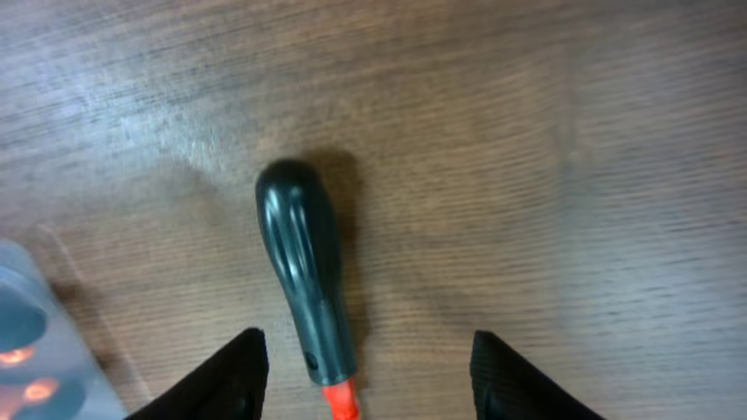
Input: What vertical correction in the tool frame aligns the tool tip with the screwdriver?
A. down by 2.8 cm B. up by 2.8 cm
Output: B
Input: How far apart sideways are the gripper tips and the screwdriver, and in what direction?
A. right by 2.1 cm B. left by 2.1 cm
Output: B
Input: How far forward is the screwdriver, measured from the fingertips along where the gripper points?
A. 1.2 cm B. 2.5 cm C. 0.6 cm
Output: B
